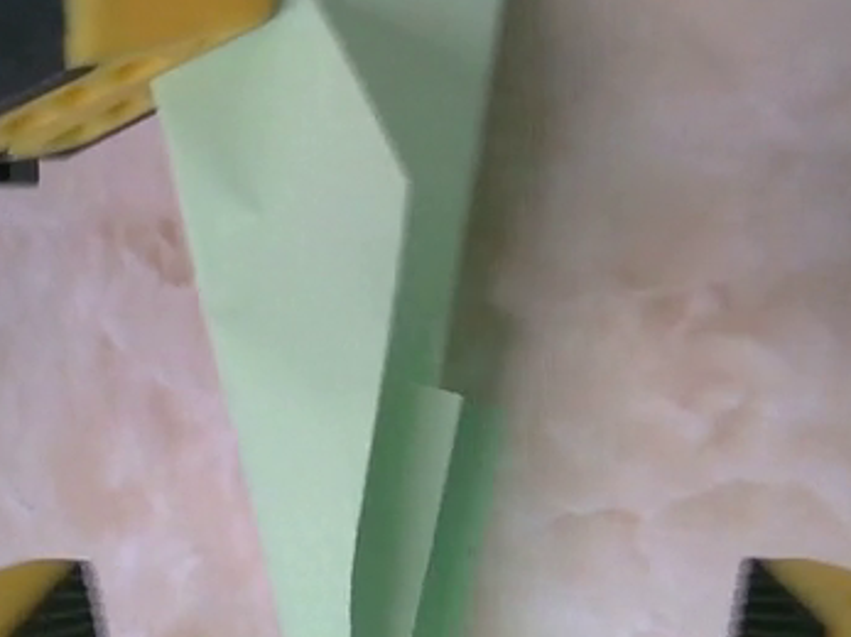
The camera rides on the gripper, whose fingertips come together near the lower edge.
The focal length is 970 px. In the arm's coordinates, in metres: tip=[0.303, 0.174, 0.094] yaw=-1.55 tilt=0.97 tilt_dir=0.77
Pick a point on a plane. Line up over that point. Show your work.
Plane: at (327, 282)
Where the gripper would land: (796, 539)
Gap right in the image ≈ -0.059 m
Gap up in the image ≈ 0.043 m
Image right, in the arm's axes = (cos(yaw), sin(yaw)) = (cos(-1.55), sin(-1.55)) = (0.021, -1.000)
Image up, in the arm's axes = (-sin(yaw), cos(yaw)) = (1.000, 0.021)
Move = gap right × image right + gap up × image up = -0.059 × (0.021, -1.000) + 0.043 × (1.000, 0.021) = (0.042, 0.060) m
New position = tip + move = (0.303, 0.174) + (0.042, 0.060) = (0.345, 0.234) m
Distance to move = √(0.042² + 0.060²) = 0.073 m
Lined up to begin with (within 0.02 m)? 0.073 ≥ 0.02, so no
